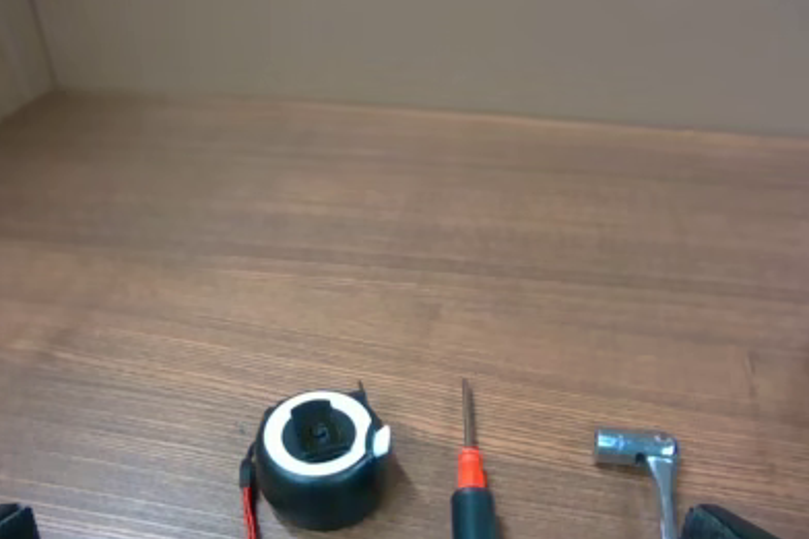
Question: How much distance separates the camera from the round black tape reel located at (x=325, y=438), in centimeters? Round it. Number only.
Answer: 27

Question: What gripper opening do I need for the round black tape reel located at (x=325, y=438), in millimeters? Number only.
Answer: 52

